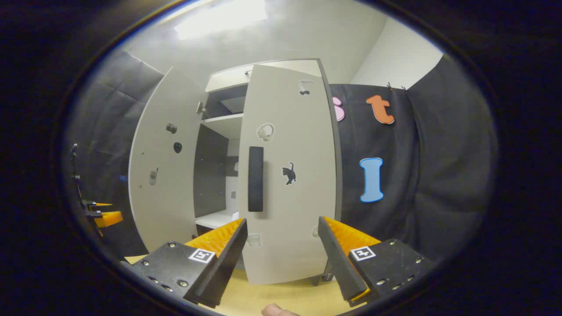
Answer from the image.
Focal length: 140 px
Q: Please report the distance between the lens and point column 359, row 120. Use centimeters. Leave out the unit.
A: 81.5
Q: point column 286, row 157 further from lens than point column 188, row 208
Answer yes or no.
A: No
Q: What's the camera's distance to point column 229, row 178, in centimeters? Leave out the unit.
A: 72.3
Q: Please give distance of point column 199, row 245 from point column 229, row 178. Use centimeters. Leave out the unit.
A: 68.3
Q: Which one's further back, point column 199, row 245 or point column 308, row 194?
A: point column 308, row 194
Q: What's the length of the vector from point column 286, row 157 to point column 197, row 251, in centimeters? Leave out the unit.
A: 30.0
